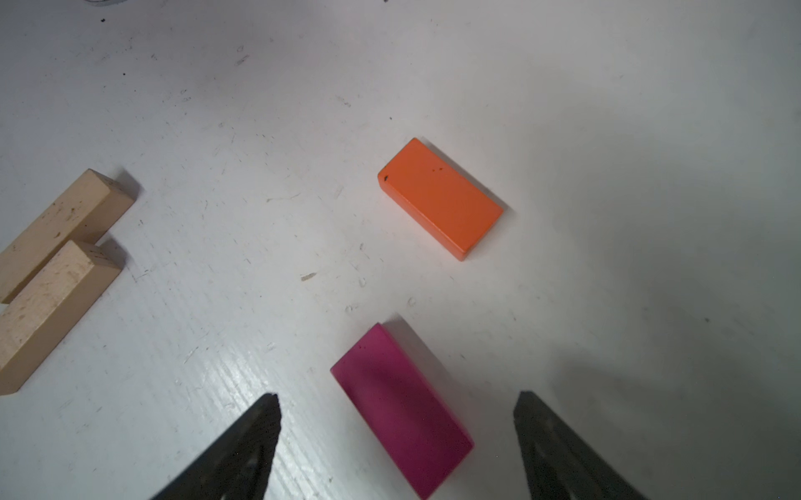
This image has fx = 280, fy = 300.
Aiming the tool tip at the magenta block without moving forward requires 0.1 cm right and 2.2 cm down.
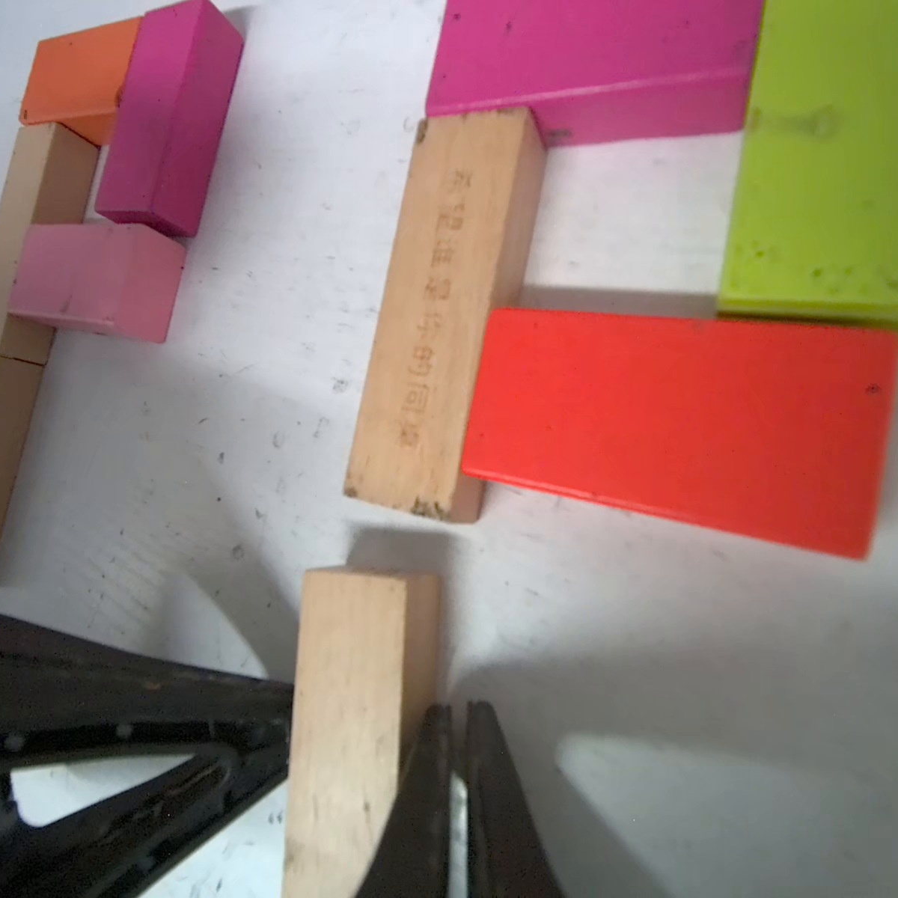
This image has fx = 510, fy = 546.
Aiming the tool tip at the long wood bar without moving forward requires 0.4 cm left and 6.5 cm up.
